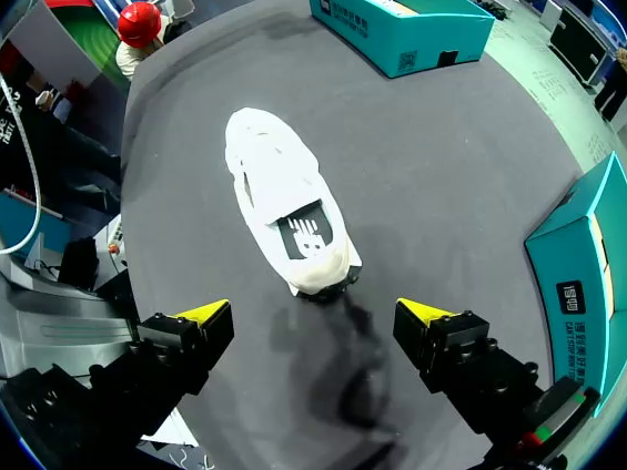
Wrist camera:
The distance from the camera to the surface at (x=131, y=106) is 457 millimeters.
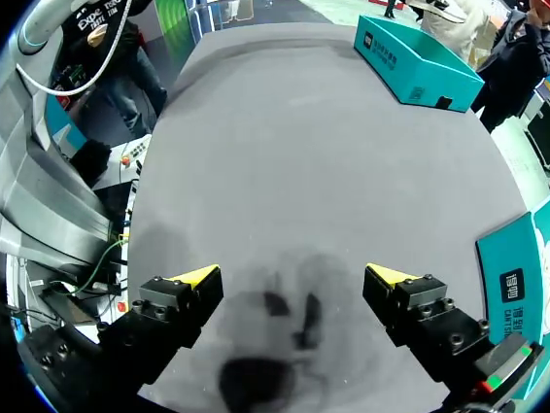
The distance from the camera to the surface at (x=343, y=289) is 251 millimeters.
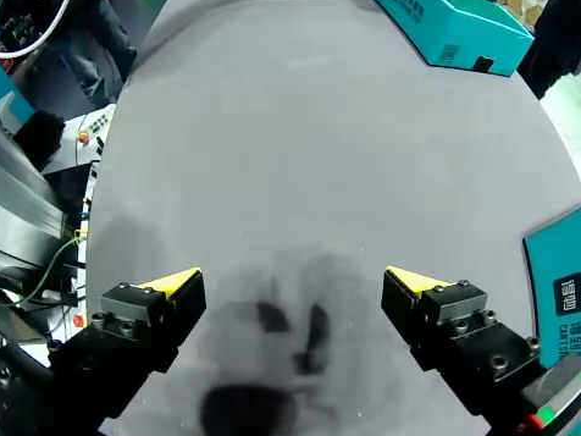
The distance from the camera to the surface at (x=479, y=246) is 281 millimeters.
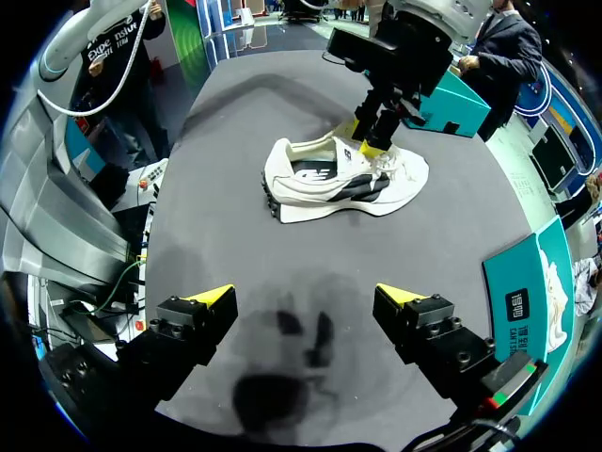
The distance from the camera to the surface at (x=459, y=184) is 358 millimeters.
